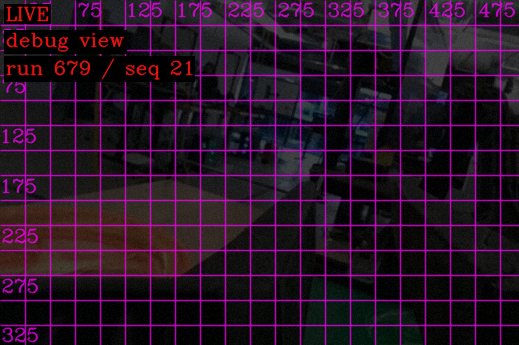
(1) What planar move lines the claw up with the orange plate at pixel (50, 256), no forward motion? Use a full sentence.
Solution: Lining up the fingers on the orange plate at pixel (50, 256) means moving them 188 millimeters to the left and 107 millimeters down.
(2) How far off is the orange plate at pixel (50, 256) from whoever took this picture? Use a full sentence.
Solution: Seen from the camera, the orange plate at pixel (50, 256) lies at a depth of 256 millimeters.
